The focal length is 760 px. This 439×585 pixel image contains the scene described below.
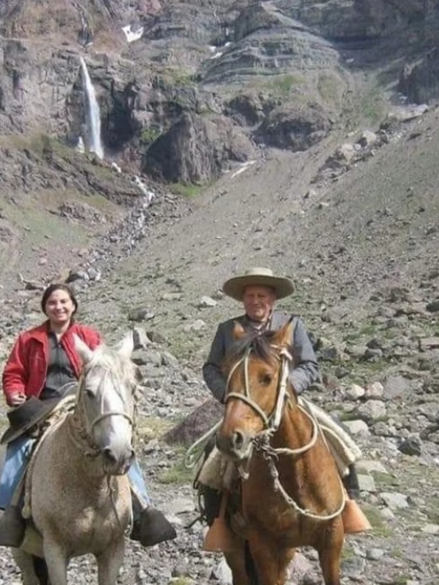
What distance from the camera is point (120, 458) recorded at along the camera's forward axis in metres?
4.98

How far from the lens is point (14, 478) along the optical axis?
647 centimetres

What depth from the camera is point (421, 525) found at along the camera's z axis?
11595 mm

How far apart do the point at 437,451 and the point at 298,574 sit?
7532mm

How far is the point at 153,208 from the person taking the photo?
7652 centimetres

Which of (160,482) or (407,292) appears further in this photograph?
(407,292)

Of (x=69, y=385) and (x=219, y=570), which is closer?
(x=69, y=385)

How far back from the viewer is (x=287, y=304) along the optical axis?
37182 mm

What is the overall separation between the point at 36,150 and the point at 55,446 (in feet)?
254

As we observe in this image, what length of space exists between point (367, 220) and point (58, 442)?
44380 mm

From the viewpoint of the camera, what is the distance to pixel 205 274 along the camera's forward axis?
47.1 m

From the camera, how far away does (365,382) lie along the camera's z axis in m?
21.8

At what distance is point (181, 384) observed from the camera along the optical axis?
75.3 ft

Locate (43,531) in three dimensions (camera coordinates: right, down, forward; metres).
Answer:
(-1.39, 1.89, 5.88)

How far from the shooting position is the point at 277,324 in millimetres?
6462

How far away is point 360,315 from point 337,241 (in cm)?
1616

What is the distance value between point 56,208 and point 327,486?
6998cm

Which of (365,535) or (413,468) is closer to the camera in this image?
(365,535)

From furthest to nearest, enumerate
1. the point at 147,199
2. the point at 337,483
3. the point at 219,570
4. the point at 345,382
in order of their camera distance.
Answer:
1. the point at 147,199
2. the point at 345,382
3. the point at 219,570
4. the point at 337,483

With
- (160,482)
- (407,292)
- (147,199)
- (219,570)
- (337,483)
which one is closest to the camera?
(337,483)

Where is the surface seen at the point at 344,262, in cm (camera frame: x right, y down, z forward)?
(698, -167, 4293)

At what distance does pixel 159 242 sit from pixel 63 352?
181ft

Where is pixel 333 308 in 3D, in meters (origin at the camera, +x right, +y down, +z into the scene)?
(5.08, 0.72, 34.14)
